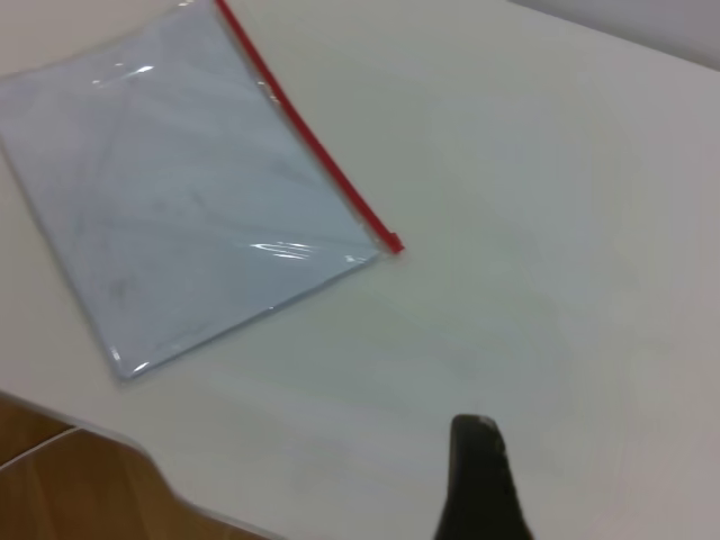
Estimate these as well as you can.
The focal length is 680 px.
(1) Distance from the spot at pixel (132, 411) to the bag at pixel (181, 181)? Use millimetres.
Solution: Approximately 195 mm
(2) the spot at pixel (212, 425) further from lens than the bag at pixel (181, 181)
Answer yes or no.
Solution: No
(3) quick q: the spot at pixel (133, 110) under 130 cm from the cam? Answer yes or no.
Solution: Yes
